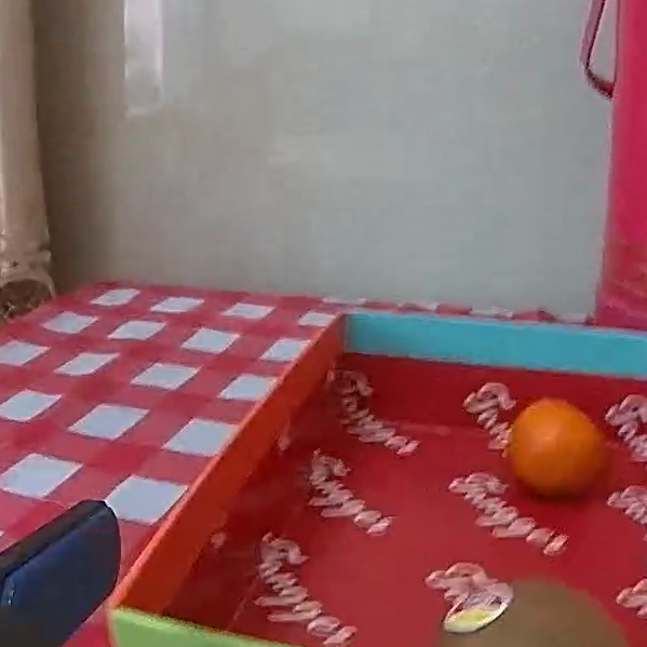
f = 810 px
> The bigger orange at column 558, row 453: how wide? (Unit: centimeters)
Roughly 4.2 cm.
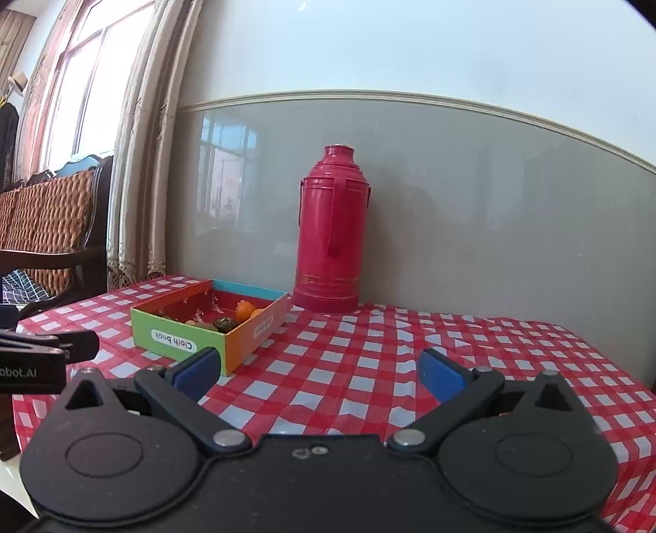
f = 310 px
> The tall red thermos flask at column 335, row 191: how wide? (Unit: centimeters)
Roughly 13.8 cm.
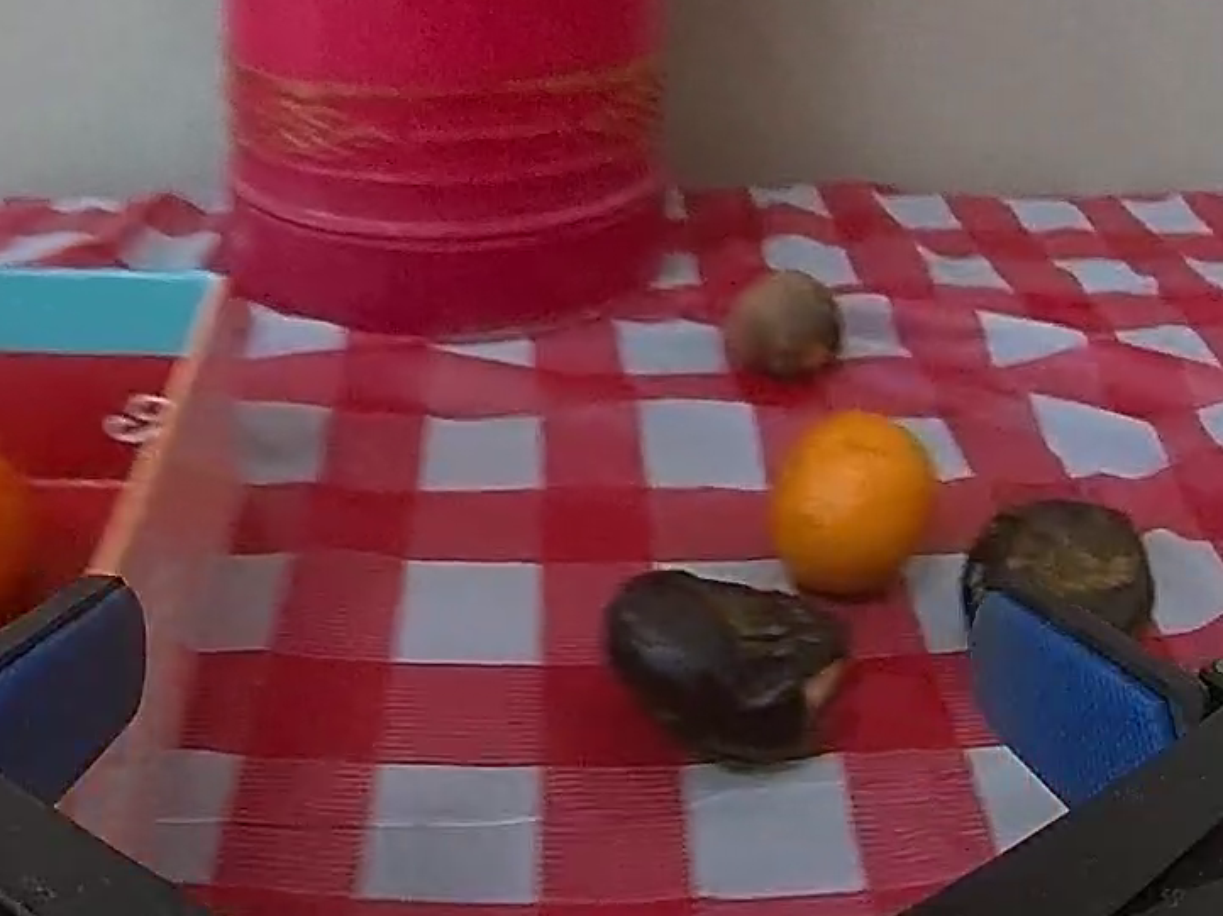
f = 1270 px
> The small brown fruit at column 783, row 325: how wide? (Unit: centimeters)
Roughly 3.3 cm.
